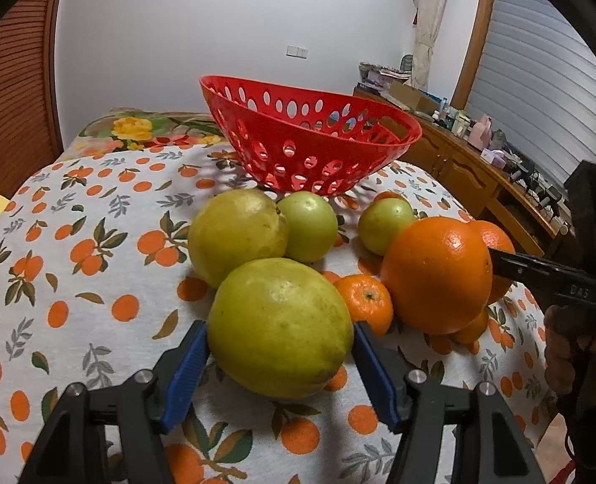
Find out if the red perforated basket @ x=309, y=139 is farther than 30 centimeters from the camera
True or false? False.
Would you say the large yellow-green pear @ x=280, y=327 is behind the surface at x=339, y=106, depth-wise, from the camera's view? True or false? False.
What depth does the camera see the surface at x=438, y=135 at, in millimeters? Depth: 1293 millimeters.
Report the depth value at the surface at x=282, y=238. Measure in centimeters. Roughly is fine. Depth: 14 centimeters.
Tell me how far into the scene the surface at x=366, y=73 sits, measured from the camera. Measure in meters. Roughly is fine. It's about 1.85 meters away.
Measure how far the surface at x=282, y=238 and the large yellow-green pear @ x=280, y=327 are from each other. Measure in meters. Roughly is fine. I'd say 0.06 meters.
